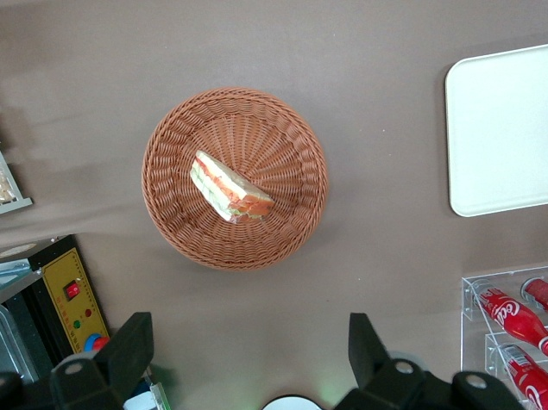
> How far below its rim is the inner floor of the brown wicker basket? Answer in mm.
46
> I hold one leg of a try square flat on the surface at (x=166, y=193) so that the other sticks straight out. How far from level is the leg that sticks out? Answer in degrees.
31
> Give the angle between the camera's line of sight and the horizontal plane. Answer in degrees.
76
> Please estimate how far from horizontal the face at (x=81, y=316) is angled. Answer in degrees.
88
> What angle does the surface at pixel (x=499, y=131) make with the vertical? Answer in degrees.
90
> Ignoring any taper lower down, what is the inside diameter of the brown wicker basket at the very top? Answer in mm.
274
